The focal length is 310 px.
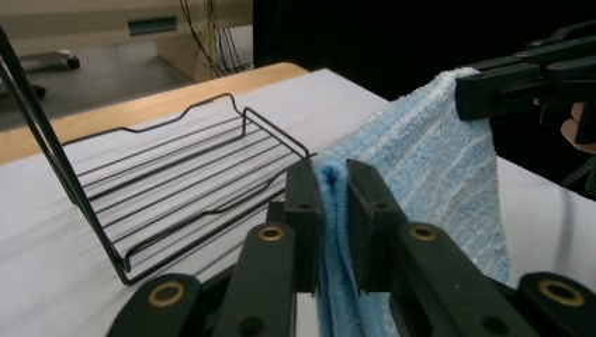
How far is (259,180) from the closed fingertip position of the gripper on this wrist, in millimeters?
237

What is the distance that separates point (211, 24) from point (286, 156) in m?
1.373

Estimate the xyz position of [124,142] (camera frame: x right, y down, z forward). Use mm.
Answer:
(-207, -31, 360)

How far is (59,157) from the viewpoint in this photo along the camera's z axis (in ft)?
0.482

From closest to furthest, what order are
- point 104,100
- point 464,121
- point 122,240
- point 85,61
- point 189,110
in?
point 464,121 < point 122,240 < point 189,110 < point 104,100 < point 85,61

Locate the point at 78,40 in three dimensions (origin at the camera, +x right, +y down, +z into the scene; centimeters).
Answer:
(-84.9, -49.7, 116.5)

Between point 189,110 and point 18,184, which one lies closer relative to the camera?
point 18,184

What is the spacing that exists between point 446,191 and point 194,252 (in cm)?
20.6

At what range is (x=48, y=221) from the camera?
0.873ft

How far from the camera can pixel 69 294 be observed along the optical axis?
0.223m

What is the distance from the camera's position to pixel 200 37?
4.970 ft

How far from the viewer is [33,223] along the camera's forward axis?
10.29 inches

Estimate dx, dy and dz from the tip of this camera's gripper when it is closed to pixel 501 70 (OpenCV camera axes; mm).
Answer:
(96, -58, 44)

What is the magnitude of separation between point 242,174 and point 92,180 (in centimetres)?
15.2

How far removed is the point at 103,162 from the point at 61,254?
11.8cm

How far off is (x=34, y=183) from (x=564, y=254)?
54.0 cm

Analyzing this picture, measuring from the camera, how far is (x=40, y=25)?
3.499 feet

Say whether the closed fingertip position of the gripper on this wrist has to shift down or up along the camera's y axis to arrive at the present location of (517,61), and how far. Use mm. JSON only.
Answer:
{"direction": "up", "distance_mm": 70}

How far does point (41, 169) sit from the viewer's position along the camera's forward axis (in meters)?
0.309

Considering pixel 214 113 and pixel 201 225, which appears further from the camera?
pixel 214 113

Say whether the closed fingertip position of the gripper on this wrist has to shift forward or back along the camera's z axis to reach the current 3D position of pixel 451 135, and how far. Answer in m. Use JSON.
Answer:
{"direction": "forward", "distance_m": 0.050}

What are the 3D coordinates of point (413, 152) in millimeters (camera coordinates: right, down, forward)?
(55, -8, 145)

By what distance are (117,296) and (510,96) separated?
28.8 centimetres

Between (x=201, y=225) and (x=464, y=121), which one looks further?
(x=201, y=225)

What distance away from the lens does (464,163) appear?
0.168 meters

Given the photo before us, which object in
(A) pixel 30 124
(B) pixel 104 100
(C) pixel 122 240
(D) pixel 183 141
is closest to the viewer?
(A) pixel 30 124

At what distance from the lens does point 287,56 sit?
1.480 meters
